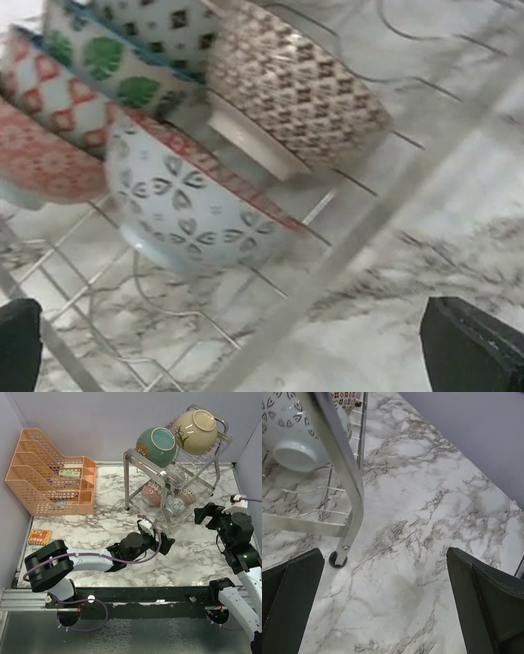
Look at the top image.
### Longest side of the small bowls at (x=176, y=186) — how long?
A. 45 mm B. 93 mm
B

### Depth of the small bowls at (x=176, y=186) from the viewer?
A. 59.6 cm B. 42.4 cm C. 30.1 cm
C

